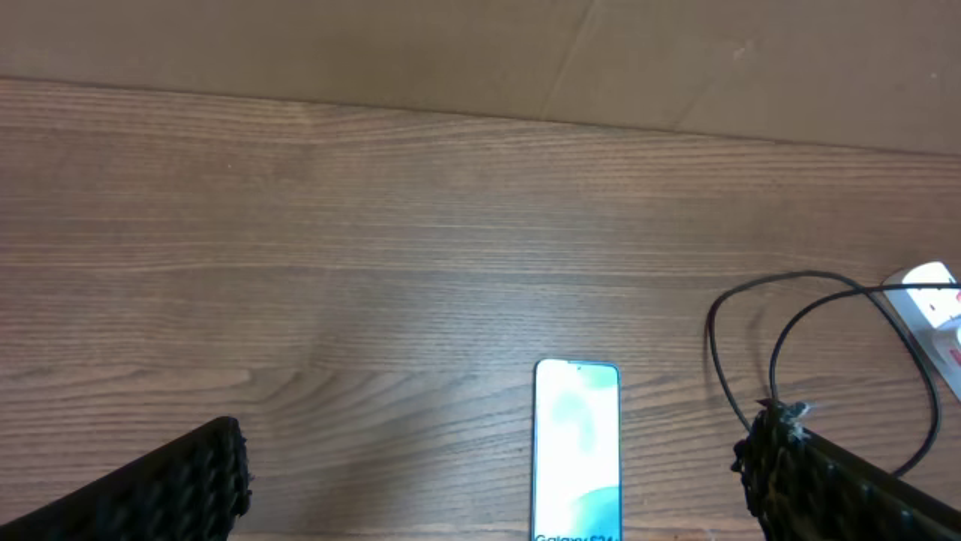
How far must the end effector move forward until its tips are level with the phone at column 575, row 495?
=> 8.3 inches.
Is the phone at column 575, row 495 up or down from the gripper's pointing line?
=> Down.
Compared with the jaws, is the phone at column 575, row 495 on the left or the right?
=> Right.
